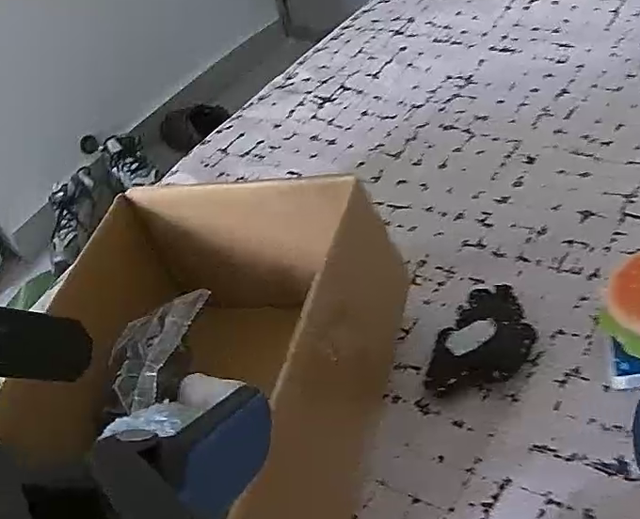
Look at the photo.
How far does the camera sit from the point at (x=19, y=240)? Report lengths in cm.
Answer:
141.4 cm.
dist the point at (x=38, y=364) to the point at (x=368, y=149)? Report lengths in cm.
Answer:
That's roughly 37.0 cm.
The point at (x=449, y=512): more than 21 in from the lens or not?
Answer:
Nope.
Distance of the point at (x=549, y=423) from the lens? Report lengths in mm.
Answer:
Close to 304 mm.
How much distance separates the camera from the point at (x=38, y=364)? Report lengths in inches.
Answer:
Depth: 7.2 in.
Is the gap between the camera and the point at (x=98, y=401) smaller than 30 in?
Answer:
Yep.
